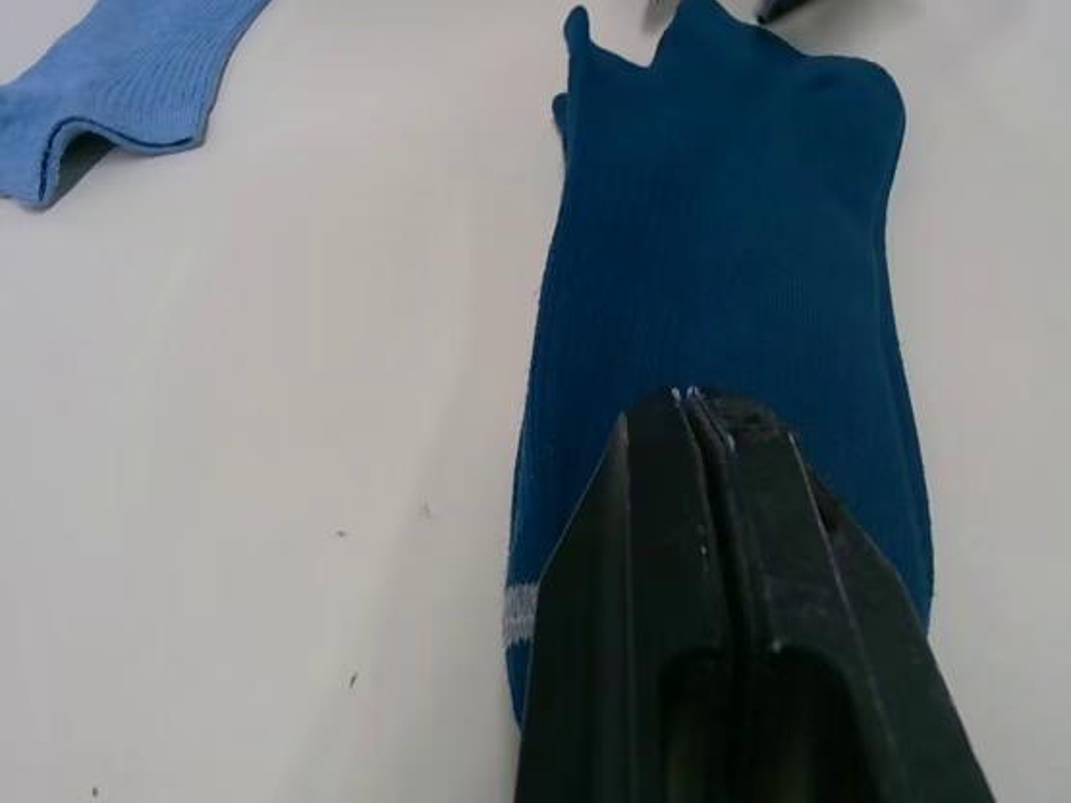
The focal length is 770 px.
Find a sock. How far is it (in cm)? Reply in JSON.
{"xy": [718, 261], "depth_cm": 15.7}
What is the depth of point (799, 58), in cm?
21.9
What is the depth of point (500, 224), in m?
0.198
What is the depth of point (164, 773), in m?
0.122
